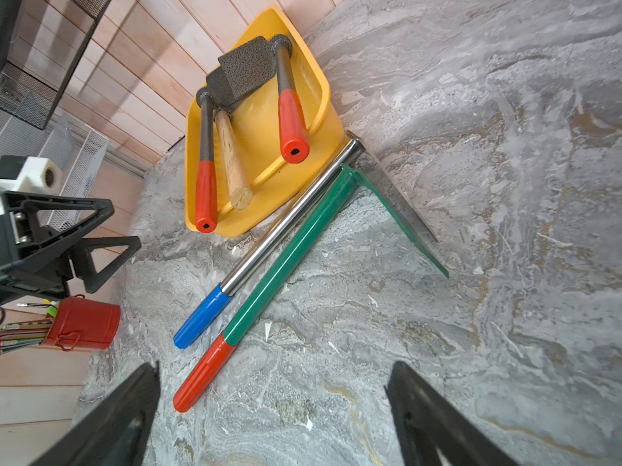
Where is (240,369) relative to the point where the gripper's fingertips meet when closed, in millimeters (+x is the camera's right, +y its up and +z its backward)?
(-75, -105, -214)

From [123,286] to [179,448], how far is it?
42.4cm

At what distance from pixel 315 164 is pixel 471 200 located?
15.5 centimetres

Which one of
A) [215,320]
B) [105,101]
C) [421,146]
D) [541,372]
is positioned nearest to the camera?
[541,372]

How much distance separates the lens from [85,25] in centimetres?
44.6

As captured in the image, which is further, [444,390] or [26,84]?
[26,84]

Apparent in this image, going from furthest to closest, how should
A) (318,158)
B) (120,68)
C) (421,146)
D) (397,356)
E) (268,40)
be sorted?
(120,68) > (268,40) > (318,158) > (421,146) > (397,356)

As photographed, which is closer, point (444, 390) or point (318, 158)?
point (444, 390)

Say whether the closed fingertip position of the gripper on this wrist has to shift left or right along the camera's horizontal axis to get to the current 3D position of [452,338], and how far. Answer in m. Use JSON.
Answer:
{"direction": "right", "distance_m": 0.116}

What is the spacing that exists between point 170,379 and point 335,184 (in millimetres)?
364

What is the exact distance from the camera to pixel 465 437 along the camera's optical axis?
7.2cm

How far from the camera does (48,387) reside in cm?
52.1

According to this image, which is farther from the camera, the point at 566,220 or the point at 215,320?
the point at 215,320

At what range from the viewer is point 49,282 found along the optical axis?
220 millimetres

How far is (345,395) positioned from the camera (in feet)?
0.78

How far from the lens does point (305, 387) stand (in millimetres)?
258

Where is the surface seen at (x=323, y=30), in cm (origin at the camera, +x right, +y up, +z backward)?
(1.8, 33.3, -46.2)

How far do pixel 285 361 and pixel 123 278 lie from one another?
1.824 feet

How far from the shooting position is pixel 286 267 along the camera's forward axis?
0.30 m

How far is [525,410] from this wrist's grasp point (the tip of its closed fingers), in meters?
0.17

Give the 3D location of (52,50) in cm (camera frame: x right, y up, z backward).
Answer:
(-59.5, 39.3, -51.4)

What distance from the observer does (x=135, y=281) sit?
561mm

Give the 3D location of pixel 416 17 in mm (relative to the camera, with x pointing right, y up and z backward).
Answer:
(128, 251, -345)

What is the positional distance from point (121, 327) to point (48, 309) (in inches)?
5.31

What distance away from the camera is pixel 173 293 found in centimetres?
44.9

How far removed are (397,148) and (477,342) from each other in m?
0.18

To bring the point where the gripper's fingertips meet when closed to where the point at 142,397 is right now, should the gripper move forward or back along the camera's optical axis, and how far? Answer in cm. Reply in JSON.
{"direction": "back", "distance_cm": 2.3}
